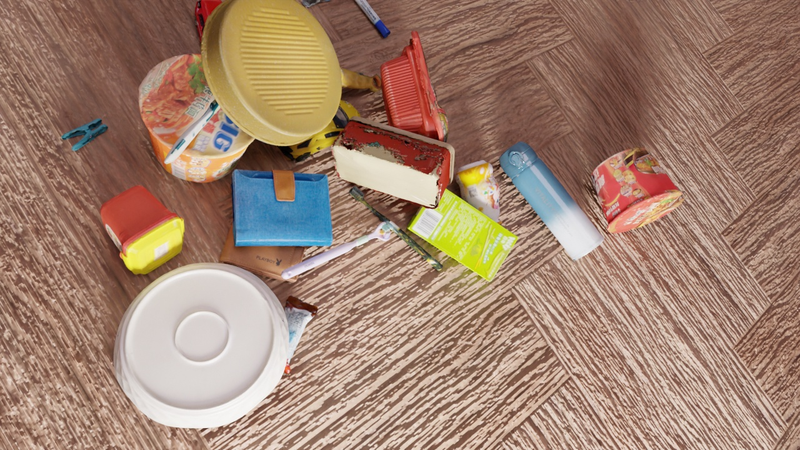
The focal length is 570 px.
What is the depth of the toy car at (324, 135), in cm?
87.6
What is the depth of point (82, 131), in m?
0.75
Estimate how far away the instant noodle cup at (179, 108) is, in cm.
76.7
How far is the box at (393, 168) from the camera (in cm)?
83.5
